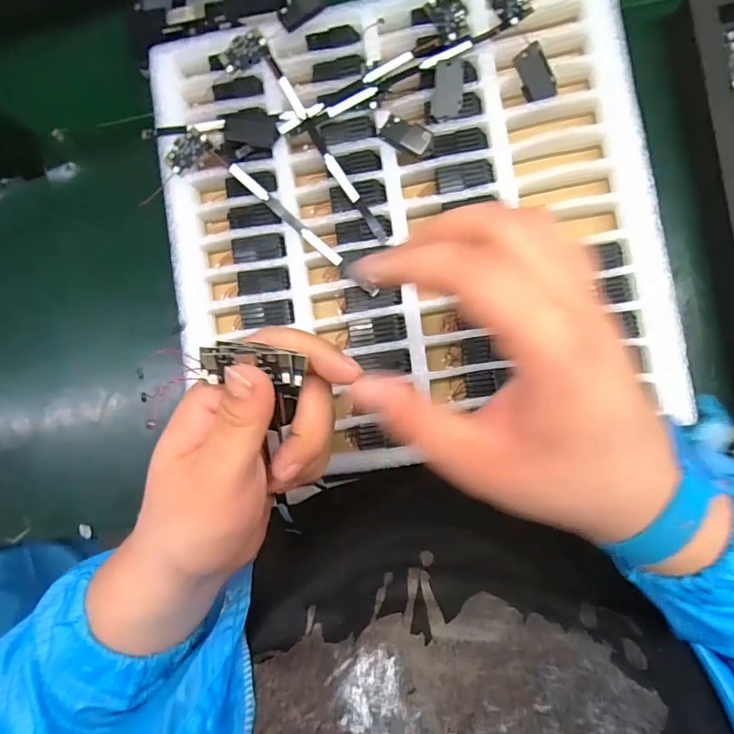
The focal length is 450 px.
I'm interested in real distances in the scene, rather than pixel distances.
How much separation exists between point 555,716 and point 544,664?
2.3cm

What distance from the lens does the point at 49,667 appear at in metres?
0.23

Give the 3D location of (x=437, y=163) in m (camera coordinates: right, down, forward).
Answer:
(0.050, -0.145, 0.324)

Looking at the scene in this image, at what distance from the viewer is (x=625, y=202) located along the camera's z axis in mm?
310

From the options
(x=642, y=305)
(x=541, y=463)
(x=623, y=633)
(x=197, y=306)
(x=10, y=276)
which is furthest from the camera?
(x=10, y=276)

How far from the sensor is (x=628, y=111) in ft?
1.00

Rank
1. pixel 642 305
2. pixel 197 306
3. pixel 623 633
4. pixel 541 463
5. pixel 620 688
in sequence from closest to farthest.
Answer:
pixel 541 463 < pixel 620 688 < pixel 623 633 < pixel 642 305 < pixel 197 306

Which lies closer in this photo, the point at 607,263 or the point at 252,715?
the point at 252,715

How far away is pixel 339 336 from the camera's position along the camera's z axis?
13.67 inches

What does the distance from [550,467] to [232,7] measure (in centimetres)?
50.2

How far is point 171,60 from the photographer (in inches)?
13.86

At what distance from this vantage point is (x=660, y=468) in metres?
0.17

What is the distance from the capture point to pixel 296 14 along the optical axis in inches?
13.40

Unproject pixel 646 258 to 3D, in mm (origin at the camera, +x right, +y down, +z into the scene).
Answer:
(186, -72, 302)

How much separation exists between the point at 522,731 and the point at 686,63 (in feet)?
1.58

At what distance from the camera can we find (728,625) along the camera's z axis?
18.7cm

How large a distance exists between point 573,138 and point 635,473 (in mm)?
257

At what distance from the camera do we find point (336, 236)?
337 millimetres

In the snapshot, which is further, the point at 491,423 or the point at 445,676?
the point at 445,676

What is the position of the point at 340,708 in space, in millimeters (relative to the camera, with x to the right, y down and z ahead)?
(-11, 140, 186)

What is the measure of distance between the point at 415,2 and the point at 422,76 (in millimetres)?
52

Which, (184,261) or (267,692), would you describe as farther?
(184,261)
